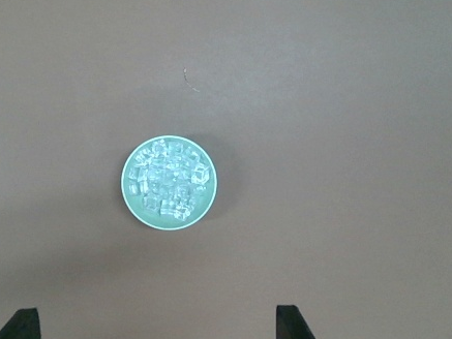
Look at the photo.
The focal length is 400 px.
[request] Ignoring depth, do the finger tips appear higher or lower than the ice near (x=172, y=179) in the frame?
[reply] In the frame, the finger tips appear lower than the ice near (x=172, y=179).
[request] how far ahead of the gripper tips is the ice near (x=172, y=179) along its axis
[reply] I'd say 16.6 in.
